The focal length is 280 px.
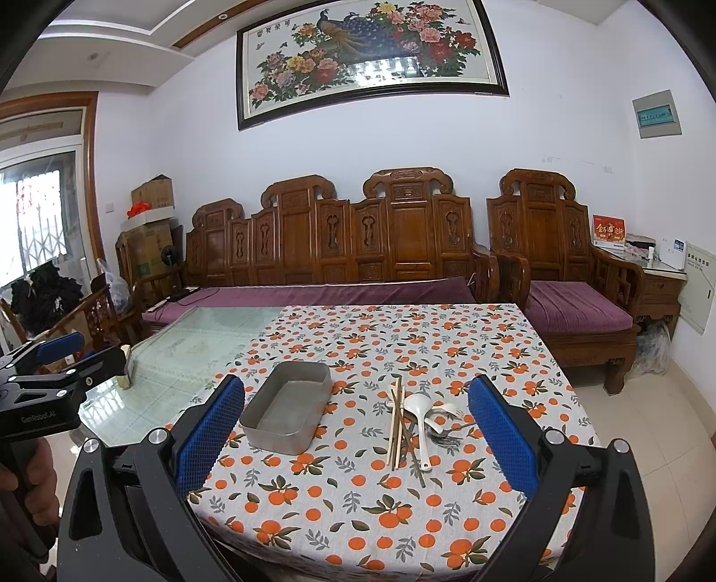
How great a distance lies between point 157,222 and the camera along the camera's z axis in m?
1.725

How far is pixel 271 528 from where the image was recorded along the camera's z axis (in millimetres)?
270

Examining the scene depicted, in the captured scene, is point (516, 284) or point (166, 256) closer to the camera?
point (516, 284)

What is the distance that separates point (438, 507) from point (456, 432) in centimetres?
14.9

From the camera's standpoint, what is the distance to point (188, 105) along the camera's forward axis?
1573mm

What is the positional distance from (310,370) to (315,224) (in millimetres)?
1247

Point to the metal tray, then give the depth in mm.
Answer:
[287,412], 505 mm

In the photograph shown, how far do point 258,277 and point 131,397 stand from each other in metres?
1.327

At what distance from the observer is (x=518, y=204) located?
1.316 metres

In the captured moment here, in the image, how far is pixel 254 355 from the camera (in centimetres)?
72.8

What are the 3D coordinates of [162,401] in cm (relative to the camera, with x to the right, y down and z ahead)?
(-49.2, 25.2, 54.1)

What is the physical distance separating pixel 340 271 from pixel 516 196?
1148mm

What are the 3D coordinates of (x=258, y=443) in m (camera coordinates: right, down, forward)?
(-0.168, 0.244, 0.410)

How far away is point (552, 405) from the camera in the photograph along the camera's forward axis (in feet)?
1.345

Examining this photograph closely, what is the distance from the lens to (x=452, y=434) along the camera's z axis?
41.1 centimetres

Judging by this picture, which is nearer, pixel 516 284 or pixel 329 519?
pixel 329 519

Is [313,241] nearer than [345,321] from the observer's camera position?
No

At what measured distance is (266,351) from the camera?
744 millimetres

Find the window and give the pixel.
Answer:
(36,224)
